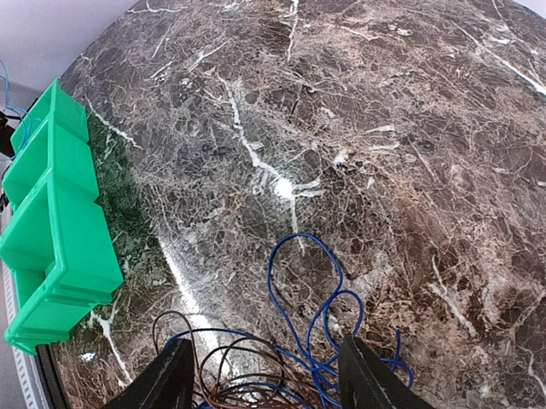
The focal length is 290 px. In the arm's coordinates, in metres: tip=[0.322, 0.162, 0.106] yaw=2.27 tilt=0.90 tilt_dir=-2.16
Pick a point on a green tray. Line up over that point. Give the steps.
Green tray: pixel (57, 253)
Going straight down, the gripper lands at: (314, 338)
Offset right in the picture ≈ -0.178 m
Offset up in the picture ≈ 0.051 m
Picture right, in the arm's axes = (cos(yaw), sin(yaw)) = (cos(2.27), sin(2.27)) = (-0.644, 0.765)
Picture up, in the arm's axes = (-sin(yaw), cos(yaw)) = (-0.765, -0.644)
Move = offset right × picture right + offset up × picture up = -0.178 × (-0.644, 0.765) + 0.051 × (-0.765, -0.644) = (0.076, -0.169) m
Target = tip + move = (0.322, 0.162) + (0.076, -0.169) = (0.398, -0.007) m
Length of the move = √(0.076² + (-0.169)²) = 0.185 m
Lined up already (within 0.02 m)? 0.185 ≥ 0.02, so no
